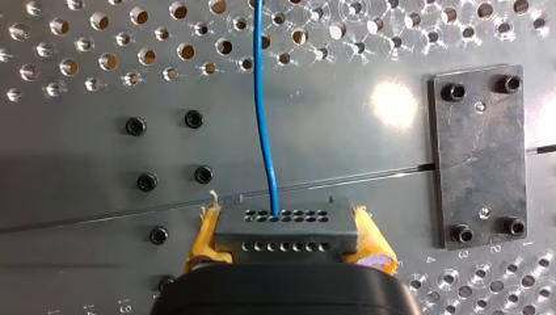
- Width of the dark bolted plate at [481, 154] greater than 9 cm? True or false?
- false
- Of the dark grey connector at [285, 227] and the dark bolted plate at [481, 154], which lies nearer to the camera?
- the dark grey connector
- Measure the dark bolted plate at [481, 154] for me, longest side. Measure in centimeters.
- 10.0 cm
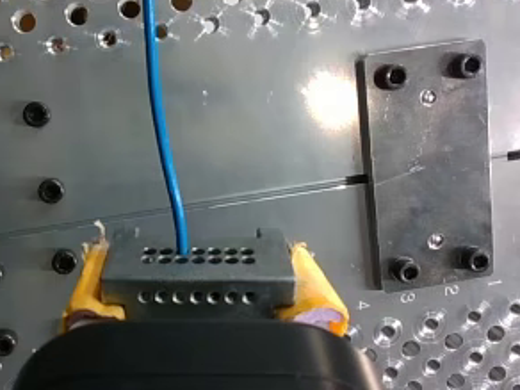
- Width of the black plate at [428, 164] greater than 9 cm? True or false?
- false
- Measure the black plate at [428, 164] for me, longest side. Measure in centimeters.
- 9.9 cm
